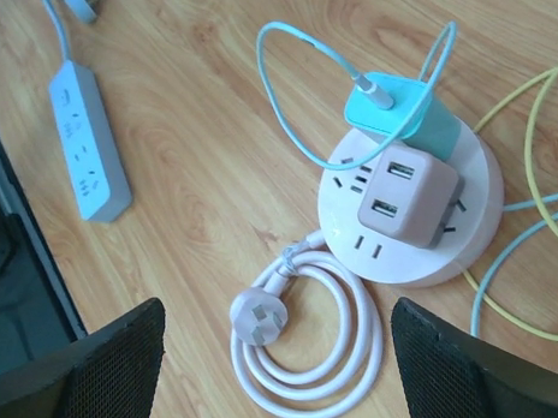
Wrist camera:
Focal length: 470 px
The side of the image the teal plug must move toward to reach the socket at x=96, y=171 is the left.
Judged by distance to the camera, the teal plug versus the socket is closer.
